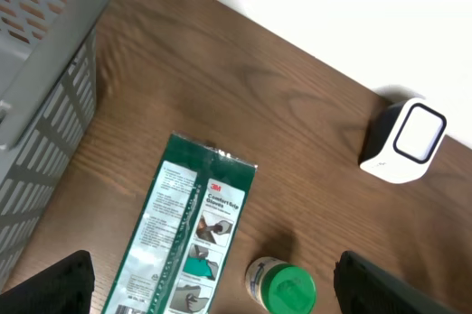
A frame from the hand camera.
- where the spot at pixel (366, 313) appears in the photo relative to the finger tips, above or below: below
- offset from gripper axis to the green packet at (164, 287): left 6.5 cm / down 24.6 cm
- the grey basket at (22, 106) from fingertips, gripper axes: left 9.0 cm / up 3.5 cm / forward 6.4 cm
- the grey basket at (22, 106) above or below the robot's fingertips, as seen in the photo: above
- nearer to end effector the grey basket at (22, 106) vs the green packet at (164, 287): the grey basket
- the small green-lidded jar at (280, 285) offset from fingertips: right 8.3 cm / down 22.0 cm / forward 18.5 cm
